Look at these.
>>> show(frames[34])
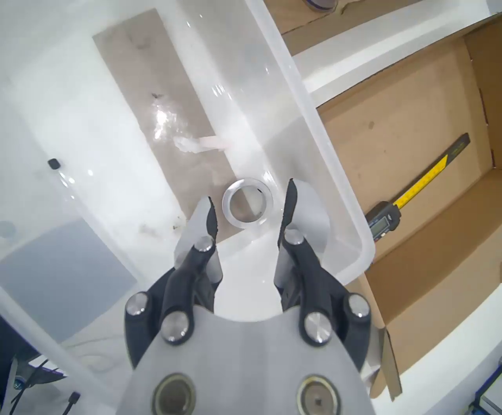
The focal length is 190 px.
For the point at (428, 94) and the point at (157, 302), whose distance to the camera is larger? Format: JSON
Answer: {"result": "point at (428, 94)"}
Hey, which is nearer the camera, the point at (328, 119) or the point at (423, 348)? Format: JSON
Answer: {"result": "point at (328, 119)"}
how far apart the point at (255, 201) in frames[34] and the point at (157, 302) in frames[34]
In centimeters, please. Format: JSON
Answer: {"result_cm": 13.5}
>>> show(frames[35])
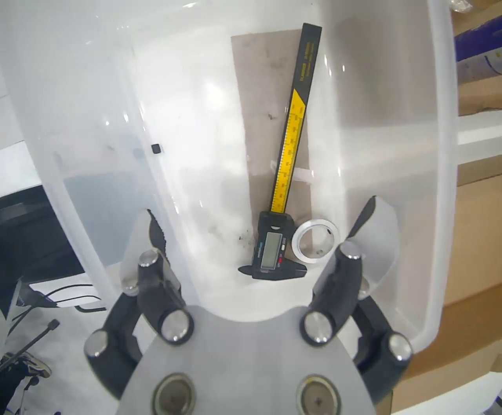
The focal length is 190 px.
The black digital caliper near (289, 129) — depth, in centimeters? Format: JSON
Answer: {"result_cm": 16.4}
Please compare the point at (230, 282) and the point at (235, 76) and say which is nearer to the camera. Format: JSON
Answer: {"result": "point at (235, 76)"}
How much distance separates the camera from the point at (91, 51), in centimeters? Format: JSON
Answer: {"result_cm": 14.4}
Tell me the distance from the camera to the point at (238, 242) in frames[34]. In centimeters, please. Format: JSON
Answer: {"result_cm": 20.1}
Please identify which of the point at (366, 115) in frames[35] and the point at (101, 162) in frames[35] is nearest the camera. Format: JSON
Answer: {"result": "point at (366, 115) in frames[35]"}
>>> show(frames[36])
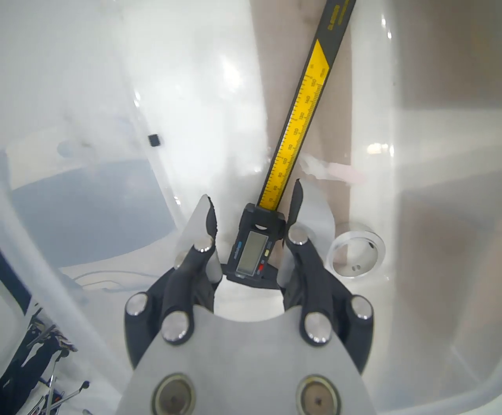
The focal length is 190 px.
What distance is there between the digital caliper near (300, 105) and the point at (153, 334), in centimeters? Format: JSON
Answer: {"result_cm": 13.4}
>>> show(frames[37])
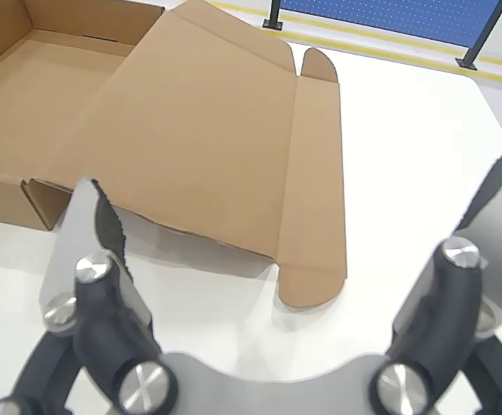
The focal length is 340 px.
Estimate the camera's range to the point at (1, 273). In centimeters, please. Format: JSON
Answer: {"result_cm": 28.8}
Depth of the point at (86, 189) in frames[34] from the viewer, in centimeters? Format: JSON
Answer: {"result_cm": 16.3}
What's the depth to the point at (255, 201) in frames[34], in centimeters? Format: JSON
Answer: {"result_cm": 19.4}
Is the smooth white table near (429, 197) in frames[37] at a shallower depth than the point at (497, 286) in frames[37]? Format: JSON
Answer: {"result": false}
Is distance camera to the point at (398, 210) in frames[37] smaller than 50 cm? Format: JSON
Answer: {"result": true}
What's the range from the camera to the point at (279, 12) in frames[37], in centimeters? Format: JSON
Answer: {"result_cm": 224.9}
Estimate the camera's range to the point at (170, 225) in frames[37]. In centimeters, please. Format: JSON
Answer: {"result_cm": 27.8}
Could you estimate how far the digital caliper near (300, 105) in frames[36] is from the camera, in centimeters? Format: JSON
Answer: {"result_cm": 11.6}
